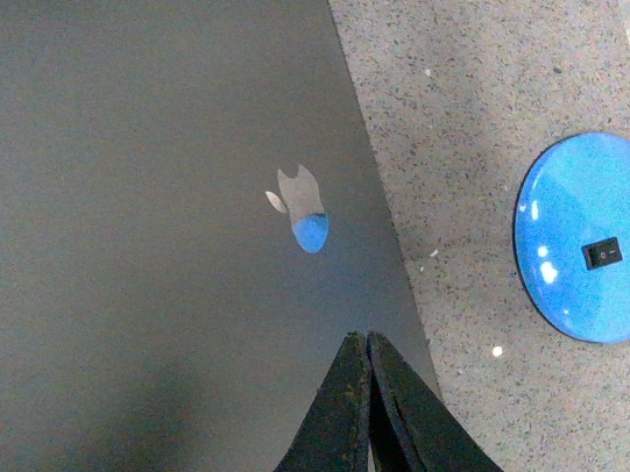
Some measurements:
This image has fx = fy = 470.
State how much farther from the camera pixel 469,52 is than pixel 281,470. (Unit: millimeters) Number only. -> 228
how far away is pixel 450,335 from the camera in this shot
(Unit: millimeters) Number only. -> 268
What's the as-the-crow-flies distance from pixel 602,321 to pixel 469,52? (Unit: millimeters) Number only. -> 188
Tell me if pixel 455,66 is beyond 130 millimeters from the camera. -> Yep.
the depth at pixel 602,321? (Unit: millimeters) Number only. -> 288
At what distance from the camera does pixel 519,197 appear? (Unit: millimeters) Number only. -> 290
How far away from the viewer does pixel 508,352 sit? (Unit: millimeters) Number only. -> 281
